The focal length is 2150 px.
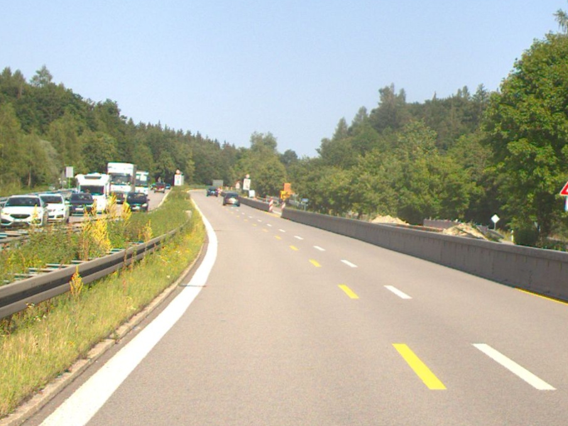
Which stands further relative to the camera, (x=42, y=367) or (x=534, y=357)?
(x=534, y=357)

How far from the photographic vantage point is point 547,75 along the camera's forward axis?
79.5 meters

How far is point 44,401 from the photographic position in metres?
15.9

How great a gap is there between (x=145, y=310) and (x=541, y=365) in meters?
6.93

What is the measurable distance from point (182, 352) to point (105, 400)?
17.8 feet

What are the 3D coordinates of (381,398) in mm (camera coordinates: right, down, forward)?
(782, 1468, 17168)

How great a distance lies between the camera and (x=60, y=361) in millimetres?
17797

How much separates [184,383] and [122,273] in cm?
1349

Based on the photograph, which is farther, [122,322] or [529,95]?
[529,95]

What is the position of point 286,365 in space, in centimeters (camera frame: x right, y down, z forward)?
(3, 143, 2034)

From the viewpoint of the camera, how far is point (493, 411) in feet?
52.9

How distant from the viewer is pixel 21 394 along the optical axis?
1491 centimetres

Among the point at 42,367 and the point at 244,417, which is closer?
the point at 244,417

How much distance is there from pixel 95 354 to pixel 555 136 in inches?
2361

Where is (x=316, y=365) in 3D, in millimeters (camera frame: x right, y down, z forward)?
(311, 1429, 20351)

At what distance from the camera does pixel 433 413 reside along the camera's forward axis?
51.8ft

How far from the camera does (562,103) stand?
7786 centimetres

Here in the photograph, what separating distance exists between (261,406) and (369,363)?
178 inches

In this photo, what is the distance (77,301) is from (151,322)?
1834 millimetres

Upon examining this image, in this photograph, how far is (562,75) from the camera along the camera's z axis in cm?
7859

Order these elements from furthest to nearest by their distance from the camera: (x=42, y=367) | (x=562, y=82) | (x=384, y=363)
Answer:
1. (x=562, y=82)
2. (x=384, y=363)
3. (x=42, y=367)

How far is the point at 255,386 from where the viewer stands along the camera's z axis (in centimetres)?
1819

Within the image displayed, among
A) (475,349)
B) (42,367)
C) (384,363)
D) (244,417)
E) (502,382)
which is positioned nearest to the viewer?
(244,417)
